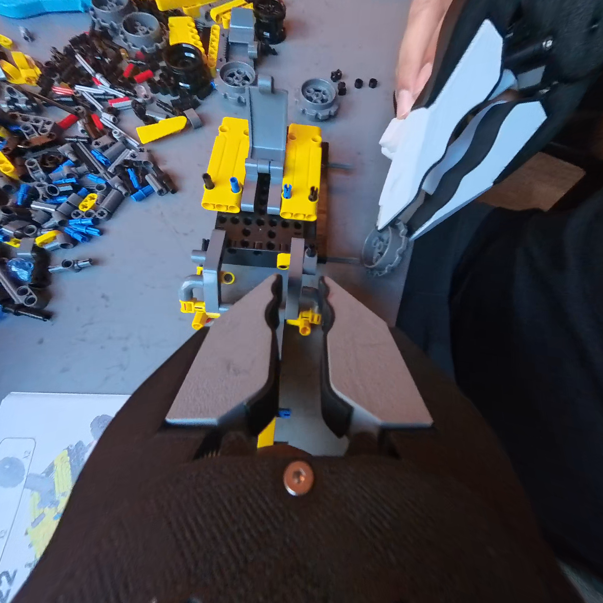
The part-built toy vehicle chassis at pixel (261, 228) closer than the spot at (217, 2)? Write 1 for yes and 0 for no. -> 1
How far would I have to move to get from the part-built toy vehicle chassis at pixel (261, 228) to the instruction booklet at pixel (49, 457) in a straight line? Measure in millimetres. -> 176 millimetres
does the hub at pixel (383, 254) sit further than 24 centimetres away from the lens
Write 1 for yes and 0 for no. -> 0
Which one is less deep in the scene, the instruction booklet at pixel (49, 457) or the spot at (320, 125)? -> the instruction booklet at pixel (49, 457)
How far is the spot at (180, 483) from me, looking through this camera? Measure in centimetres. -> 4.9 centimetres
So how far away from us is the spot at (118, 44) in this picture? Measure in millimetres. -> 228 millimetres
